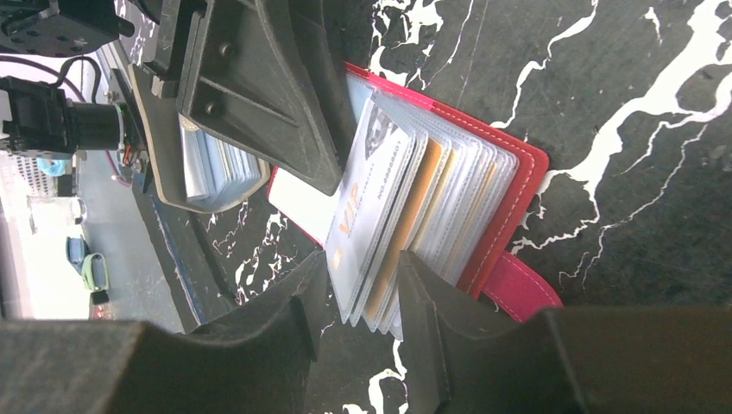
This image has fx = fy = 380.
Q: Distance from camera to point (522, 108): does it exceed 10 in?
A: no
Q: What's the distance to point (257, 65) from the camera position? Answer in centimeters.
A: 16.6 cm
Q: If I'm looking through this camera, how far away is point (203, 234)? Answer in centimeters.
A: 38.4 cm
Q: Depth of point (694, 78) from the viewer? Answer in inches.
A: 4.2 in
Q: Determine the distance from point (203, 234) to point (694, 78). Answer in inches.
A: 15.2 in
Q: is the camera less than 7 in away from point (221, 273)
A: no
